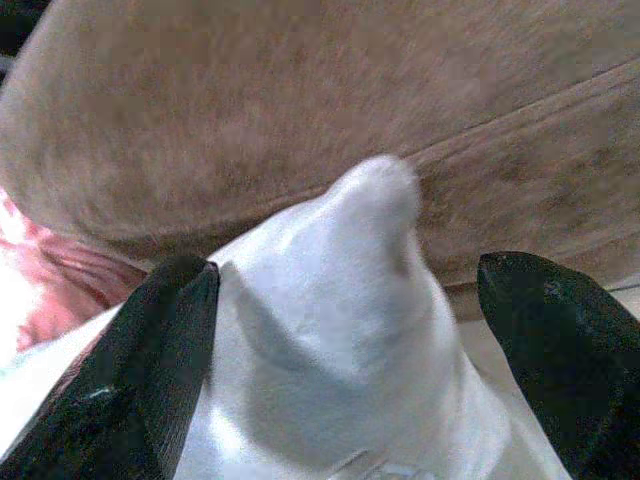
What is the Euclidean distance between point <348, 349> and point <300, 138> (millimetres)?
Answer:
88
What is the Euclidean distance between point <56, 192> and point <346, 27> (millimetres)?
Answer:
183
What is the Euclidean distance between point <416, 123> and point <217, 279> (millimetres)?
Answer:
82
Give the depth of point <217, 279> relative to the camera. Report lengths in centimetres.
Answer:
10.3
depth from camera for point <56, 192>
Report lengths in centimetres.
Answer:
22.2
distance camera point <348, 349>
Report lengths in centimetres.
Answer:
8.9
